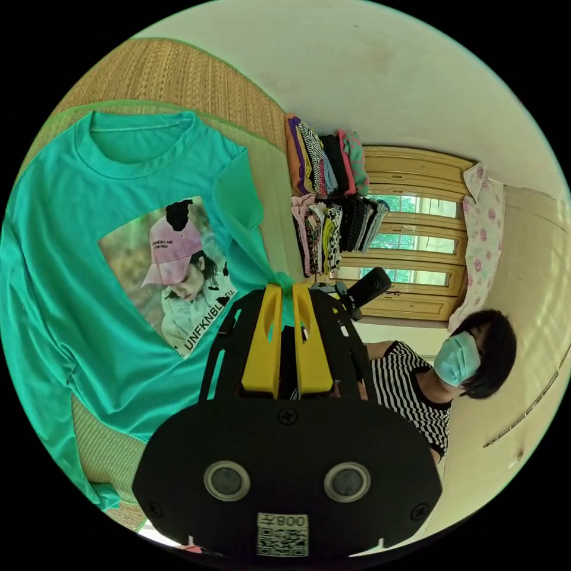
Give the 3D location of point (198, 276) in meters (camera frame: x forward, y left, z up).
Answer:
(0.344, 0.196, 0.034)

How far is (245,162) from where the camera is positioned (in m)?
0.409

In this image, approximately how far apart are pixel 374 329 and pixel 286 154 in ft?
7.177

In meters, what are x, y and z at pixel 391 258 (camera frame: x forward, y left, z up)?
(1.639, -1.155, 0.367)

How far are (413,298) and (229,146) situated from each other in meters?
2.266

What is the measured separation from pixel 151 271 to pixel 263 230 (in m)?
0.429

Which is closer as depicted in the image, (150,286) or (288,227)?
(150,286)

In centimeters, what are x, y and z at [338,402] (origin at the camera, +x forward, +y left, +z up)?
(5.1, -1.8, -4.0)

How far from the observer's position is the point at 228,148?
0.343 meters

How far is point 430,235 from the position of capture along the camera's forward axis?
1349 mm

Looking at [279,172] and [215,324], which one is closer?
[215,324]

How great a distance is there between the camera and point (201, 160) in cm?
28.5

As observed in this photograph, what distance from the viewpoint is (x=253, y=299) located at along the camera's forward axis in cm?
10.6

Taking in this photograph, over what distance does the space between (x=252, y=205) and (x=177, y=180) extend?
0.262m

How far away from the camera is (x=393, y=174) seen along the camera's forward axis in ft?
3.929

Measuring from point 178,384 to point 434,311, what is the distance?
258.6cm

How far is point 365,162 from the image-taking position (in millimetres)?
1252

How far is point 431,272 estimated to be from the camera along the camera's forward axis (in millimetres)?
1537

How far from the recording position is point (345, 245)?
4.369 ft

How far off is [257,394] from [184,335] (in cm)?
32.2

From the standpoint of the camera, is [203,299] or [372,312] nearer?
[203,299]

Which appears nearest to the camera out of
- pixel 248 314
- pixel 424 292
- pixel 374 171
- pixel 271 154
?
pixel 248 314

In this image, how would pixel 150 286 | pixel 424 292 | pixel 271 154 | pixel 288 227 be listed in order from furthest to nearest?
pixel 424 292 → pixel 288 227 → pixel 271 154 → pixel 150 286
